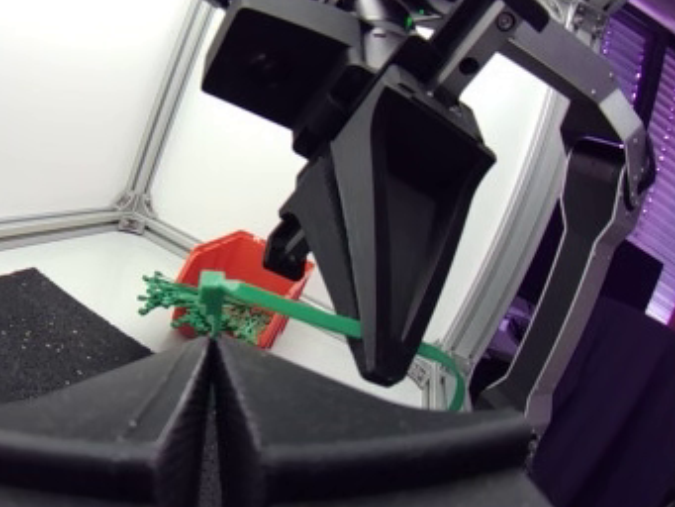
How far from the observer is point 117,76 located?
68.6 centimetres

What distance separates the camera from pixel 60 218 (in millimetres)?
662

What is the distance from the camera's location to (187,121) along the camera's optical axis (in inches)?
33.62

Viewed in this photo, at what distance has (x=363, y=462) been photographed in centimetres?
4.1

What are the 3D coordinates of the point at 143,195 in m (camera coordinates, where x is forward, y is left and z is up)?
(0.873, 0.404, 0.123)

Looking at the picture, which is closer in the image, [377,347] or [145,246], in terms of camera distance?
[377,347]

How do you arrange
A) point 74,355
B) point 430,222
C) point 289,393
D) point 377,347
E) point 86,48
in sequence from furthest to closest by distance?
point 86,48
point 74,355
point 430,222
point 377,347
point 289,393

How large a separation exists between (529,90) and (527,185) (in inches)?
6.87

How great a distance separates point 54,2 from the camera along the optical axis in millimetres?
472

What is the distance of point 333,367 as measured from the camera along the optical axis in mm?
714

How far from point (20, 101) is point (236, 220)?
469 mm

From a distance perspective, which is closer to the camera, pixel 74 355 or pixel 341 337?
pixel 74 355

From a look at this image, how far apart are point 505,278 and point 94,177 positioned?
0.780 metres

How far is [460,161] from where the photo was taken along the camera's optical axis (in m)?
0.163

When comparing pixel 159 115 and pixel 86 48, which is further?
pixel 159 115

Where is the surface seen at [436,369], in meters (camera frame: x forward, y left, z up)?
(0.778, -0.185, -0.204)

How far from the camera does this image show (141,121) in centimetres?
81.4

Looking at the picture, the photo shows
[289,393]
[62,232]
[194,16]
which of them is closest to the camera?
[289,393]

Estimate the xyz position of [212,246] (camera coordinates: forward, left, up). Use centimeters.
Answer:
(62.3, 17.7, 0.9)

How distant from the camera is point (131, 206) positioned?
85.8 centimetres

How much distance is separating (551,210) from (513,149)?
0.419ft

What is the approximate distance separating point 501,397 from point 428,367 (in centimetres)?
40.3

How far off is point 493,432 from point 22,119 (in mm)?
705
